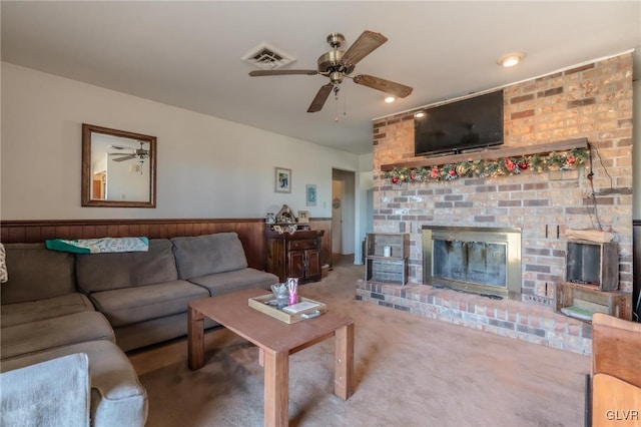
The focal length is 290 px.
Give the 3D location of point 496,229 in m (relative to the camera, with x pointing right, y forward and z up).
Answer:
(1.80, 2.99, -0.16)

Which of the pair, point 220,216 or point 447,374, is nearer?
point 447,374

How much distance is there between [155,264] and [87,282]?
53cm

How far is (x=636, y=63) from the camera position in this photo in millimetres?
2482

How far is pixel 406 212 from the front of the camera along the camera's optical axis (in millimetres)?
3682

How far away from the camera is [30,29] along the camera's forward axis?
2027 millimetres

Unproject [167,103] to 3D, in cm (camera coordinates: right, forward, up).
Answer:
(-179, 343, 129)

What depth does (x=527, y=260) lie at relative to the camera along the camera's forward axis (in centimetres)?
281

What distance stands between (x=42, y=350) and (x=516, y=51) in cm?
363

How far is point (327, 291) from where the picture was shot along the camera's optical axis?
4121 mm

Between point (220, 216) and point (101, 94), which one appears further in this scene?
point (220, 216)

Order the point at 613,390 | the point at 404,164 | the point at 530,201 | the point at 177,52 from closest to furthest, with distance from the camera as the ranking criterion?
the point at 613,390 → the point at 177,52 → the point at 530,201 → the point at 404,164

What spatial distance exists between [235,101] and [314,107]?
137 centimetres

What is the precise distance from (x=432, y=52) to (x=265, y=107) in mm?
1959

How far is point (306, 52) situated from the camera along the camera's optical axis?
7.49 ft

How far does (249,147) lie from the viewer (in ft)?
14.2

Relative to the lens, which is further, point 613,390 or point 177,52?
point 177,52

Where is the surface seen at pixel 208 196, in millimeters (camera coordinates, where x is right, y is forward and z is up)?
(-1484, 3881, 220)

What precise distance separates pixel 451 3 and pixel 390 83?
1.79ft

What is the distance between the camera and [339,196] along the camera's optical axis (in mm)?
7375

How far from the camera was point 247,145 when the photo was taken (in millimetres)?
4305

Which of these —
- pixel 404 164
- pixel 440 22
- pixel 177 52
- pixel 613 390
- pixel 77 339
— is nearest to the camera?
pixel 613 390

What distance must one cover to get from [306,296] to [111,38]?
10.4 feet
